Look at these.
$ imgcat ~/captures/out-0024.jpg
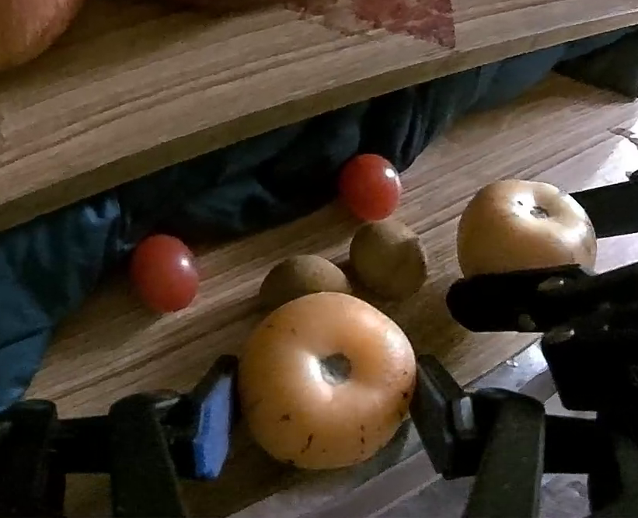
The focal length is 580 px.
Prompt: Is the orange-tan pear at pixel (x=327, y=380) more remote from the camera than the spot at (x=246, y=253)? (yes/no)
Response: no

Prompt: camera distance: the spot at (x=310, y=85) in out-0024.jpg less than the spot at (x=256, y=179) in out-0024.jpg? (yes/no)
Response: yes

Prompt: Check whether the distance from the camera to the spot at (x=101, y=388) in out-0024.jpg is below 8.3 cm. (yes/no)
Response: no

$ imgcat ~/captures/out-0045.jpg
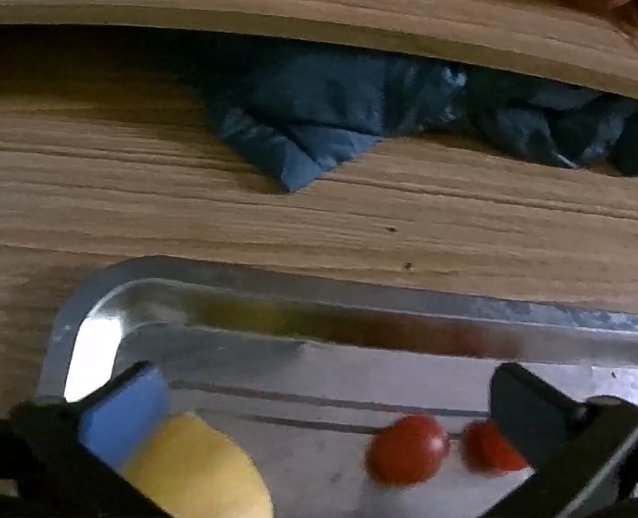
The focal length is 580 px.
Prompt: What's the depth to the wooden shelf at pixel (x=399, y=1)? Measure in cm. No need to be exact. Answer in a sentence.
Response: The picture puts the wooden shelf at pixel (x=399, y=1) at a depth of 22 cm.

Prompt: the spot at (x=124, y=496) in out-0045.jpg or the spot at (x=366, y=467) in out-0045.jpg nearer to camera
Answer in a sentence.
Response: Of the spot at (x=124, y=496) in out-0045.jpg and the spot at (x=366, y=467) in out-0045.jpg, the shallower in depth is the spot at (x=124, y=496) in out-0045.jpg.

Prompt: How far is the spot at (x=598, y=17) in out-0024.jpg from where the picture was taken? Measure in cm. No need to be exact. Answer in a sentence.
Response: The estimated depth of the spot at (x=598, y=17) in out-0024.jpg from the camera is 22 cm.

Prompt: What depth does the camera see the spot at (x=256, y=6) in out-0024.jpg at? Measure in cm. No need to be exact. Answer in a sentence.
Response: By my estimate, the spot at (x=256, y=6) in out-0024.jpg is 18 cm from the camera.

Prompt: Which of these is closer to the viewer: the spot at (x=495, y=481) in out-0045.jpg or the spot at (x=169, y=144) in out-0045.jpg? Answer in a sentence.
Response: Measured from the camera, the closer of the spot at (x=495, y=481) in out-0045.jpg and the spot at (x=169, y=144) in out-0045.jpg is the spot at (x=495, y=481) in out-0045.jpg.

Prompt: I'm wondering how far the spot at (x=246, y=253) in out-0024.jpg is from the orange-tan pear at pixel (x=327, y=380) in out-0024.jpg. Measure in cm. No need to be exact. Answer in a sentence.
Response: In the real scene, the orange-tan pear at pixel (x=327, y=380) in out-0024.jpg and the spot at (x=246, y=253) in out-0024.jpg are separated by 8 cm, point to point.

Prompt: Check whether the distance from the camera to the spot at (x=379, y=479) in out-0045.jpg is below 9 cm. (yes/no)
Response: no

